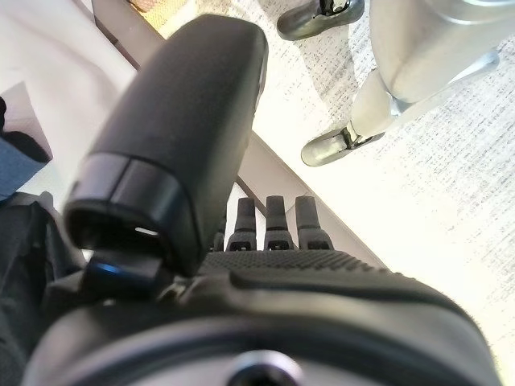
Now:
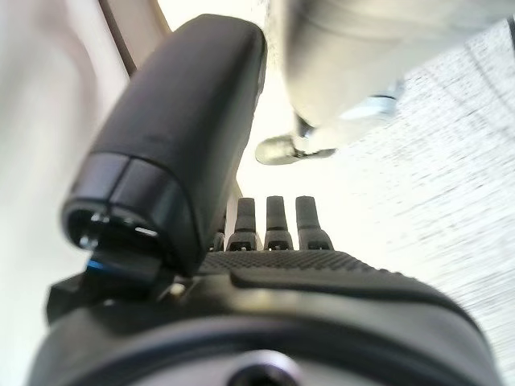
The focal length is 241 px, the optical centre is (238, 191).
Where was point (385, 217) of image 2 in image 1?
[458, 174]
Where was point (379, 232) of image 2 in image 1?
[459, 190]
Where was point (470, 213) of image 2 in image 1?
out of view
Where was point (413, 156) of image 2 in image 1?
[463, 107]
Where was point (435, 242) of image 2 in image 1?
out of view
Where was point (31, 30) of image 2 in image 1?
[99, 114]
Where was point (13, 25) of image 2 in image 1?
[84, 114]
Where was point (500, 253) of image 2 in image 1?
out of view
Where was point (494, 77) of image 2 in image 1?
out of view
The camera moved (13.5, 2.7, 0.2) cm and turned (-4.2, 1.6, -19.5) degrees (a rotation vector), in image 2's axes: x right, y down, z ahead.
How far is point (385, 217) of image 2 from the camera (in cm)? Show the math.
Match in image 1: (458, 174)
Lens distortion: small
Without the rotation = (458, 174) rotated by (4.2, -1.6, 19.5) degrees = (442, 229)
Parallax in x = 442 - 385 = 57 px
Pixels from centre = 442 - 238 = 204 px
Depth = (focal length · move right - pixels from centre · move ahead) / parallax = (241 · 13.5 - 204 · 0.2) / 57 = (3253.5 - 40.8) / 57 = 3212.7 / 57 = 56.4 cm
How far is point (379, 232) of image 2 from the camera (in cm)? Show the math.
Match in image 1: (459, 190)
Lens distortion: small
Without the rotation = (459, 190) rotated by (4.2, -1.6, 19.5) degrees = (436, 243)
Parallax in x = 436 - 379 = 57 px
Pixels from centre = 436 - 238 = 198 px
Depth = (focal length · move right - pixels from centre · move ahead) / parallax = (241 · 13.5 - 198 · 0.2) / 57 = (3253.5 - 39.6) / 57 = 3213.9 / 57 = 56.4 cm
